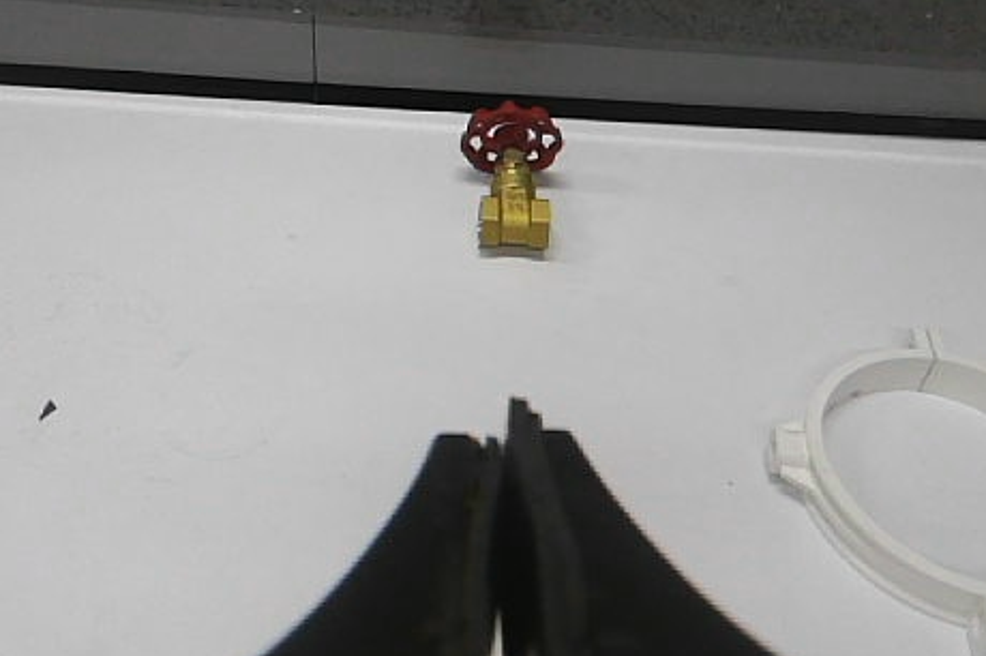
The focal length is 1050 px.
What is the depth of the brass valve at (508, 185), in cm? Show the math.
Actual size ≈ 7.4 cm
Endpoints: (506, 246), (512, 104)
Apparent size = √((512 - 506)² + (246 - 104)²) = 142 px
Distance = focal length × actual size / apparent size = 1050 × 7.4 / 142 = 54.7 cm
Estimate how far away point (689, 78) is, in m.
0.596
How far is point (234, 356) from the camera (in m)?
0.444
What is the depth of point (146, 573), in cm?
36.5
